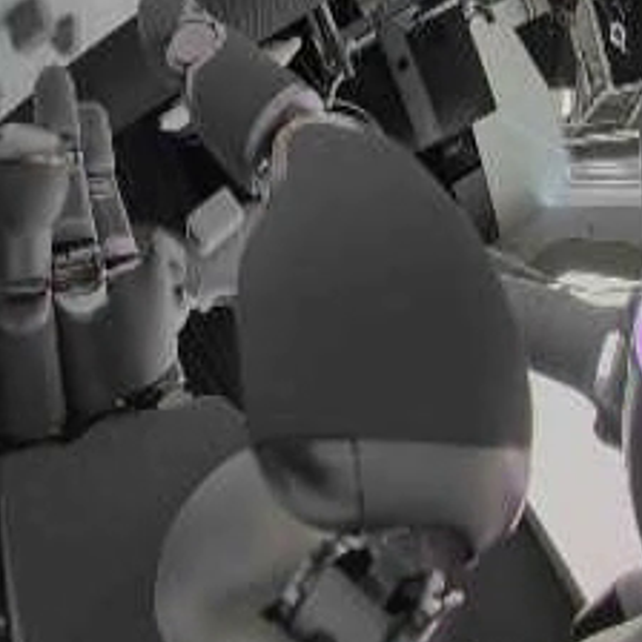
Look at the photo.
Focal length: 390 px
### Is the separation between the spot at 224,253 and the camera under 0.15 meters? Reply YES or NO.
NO.

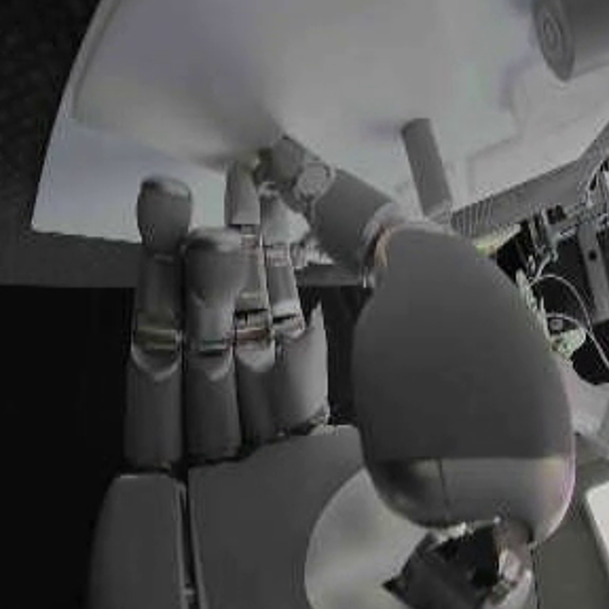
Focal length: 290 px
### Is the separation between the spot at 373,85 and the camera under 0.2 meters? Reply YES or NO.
YES.

